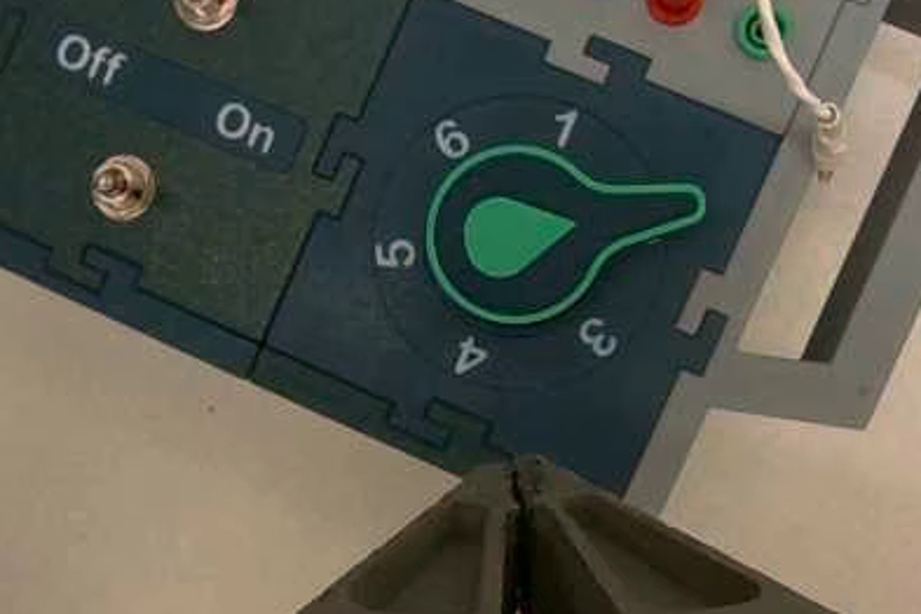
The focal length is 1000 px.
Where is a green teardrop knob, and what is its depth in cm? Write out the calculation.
Pixel: (528, 240)
Edges: (539, 321), (577, 167)
Size in the image = √((577 − 539)² + (321 − 167)²) = 159 px
Physical size ≈ 3.7 cm
Depth = focal length × physical size ÷ size in the image = 1000 × 3.7 ÷ 159 = 23.3 cm
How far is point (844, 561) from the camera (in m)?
0.323
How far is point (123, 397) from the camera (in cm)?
34.8
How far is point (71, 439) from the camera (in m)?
0.350
